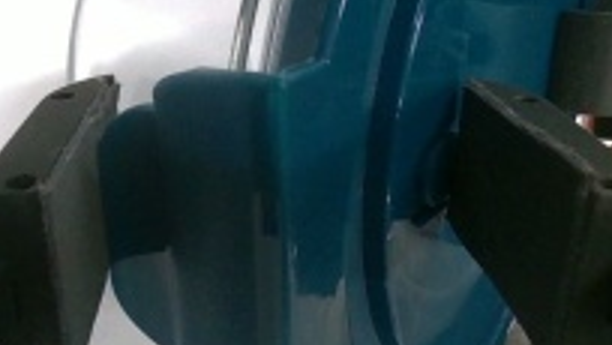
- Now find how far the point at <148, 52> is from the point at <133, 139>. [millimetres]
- 35 millimetres.
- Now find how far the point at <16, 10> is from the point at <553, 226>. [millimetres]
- 155 millimetres.
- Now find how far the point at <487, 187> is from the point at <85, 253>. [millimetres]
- 62 millimetres.
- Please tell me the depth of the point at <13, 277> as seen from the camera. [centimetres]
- 7.6 centimetres.
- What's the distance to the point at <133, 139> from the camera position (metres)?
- 0.094 metres.
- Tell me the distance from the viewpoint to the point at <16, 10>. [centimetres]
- 17.7 centimetres.
